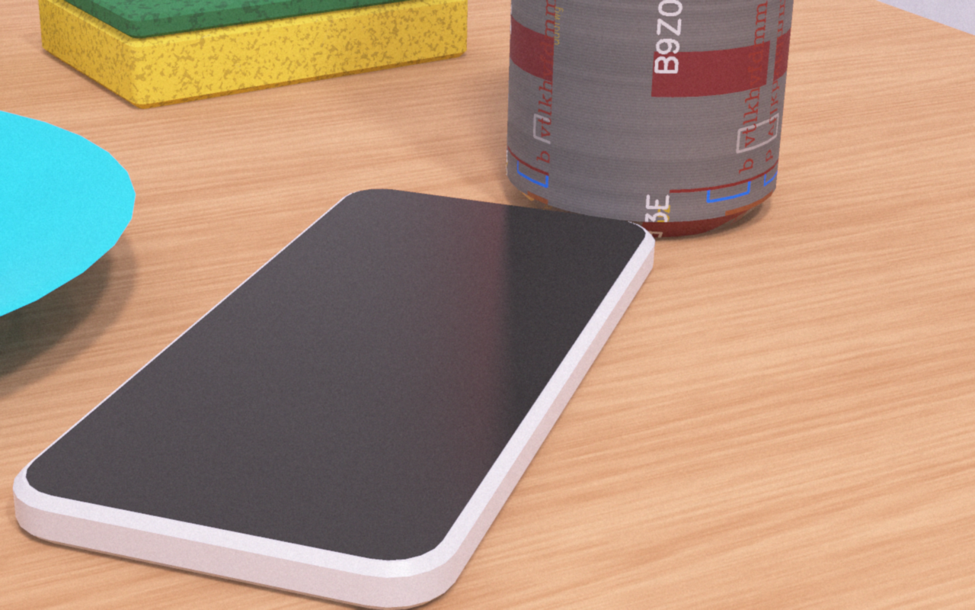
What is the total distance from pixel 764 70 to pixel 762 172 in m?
0.024

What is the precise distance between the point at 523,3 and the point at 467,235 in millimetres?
55

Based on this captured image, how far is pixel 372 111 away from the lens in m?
0.465

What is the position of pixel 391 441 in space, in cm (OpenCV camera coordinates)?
(-1.5, 2.2, 27.7)

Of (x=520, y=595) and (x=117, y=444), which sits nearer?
(x=520, y=595)

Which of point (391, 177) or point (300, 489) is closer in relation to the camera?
point (300, 489)

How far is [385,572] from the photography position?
24.4 centimetres

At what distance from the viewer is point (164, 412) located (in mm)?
284

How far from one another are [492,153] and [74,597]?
212 millimetres

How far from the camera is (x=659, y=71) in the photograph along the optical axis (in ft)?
1.190

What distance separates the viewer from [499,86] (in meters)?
0.489

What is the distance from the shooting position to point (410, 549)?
247 mm

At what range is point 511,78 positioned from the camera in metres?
0.390

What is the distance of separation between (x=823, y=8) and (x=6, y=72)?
0.269 meters

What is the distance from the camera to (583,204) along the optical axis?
37.9 cm

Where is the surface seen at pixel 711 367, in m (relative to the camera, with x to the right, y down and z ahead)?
(0.042, 0.012, 0.323)

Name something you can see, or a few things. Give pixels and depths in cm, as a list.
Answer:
- phone (349,401): 28.9 cm

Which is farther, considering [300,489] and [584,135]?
[584,135]
